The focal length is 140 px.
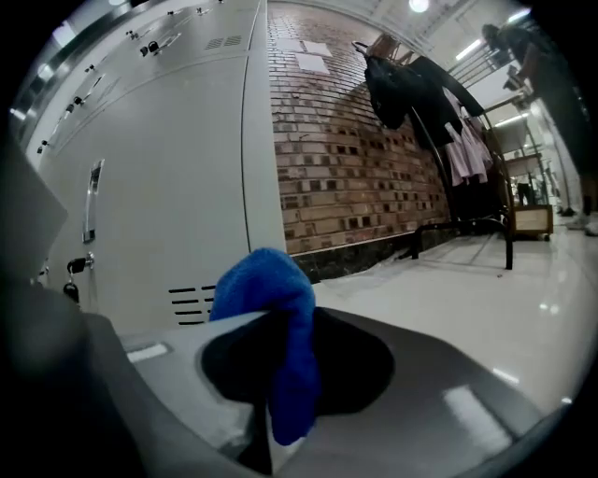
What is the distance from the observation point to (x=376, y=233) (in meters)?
0.643

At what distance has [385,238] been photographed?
2.113 feet

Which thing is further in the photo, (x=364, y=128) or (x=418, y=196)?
(x=418, y=196)

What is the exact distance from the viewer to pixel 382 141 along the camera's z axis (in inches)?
26.76

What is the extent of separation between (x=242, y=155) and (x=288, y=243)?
1.466 feet

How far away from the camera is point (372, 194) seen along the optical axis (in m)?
0.644

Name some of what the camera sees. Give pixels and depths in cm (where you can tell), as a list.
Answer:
- red-brown brick wall (346,158): 61.7 cm
- fluffy blue cloth (265,289): 9.7 cm
- white tiled floor (467,307)
- pale grey metal cabinet doors (159,177)

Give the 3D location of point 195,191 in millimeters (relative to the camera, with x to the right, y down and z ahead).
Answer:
(-93, -41, 107)

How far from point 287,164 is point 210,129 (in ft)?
1.603

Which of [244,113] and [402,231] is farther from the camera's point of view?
[402,231]

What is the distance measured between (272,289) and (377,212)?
27.68 inches

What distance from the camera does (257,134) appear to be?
0.383 ft

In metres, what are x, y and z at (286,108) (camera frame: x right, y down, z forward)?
(-0.067, -0.645, 0.558)

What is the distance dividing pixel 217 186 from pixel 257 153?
0.047 m

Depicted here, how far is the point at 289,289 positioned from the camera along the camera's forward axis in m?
0.097

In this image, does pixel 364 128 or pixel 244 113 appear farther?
pixel 364 128

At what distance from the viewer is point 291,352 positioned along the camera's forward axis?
0.091m

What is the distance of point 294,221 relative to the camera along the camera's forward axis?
1.828 ft
